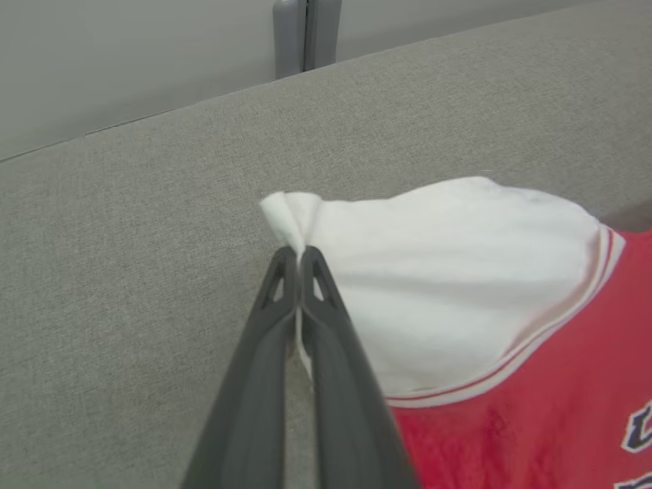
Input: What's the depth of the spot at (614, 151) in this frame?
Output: 26.7 cm
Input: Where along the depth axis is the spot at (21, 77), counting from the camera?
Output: 44.7 cm
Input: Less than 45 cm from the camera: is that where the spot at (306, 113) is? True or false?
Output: true
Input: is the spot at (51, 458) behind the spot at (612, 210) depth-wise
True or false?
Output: false
